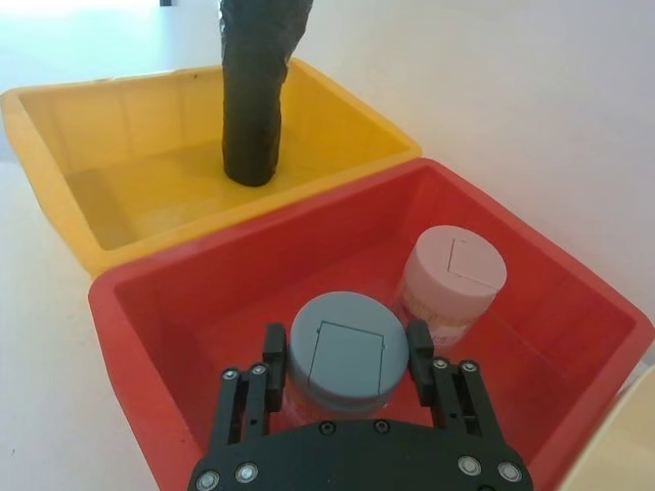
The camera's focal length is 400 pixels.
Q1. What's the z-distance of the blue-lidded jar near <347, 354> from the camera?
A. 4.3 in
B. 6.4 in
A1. B.

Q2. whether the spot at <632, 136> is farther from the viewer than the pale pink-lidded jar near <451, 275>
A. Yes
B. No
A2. A.

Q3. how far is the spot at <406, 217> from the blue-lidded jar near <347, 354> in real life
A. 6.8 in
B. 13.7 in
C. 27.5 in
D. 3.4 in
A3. A.

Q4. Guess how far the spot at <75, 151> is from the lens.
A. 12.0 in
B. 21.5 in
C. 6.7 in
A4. A.

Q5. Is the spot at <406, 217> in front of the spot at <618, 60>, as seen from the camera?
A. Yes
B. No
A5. B.

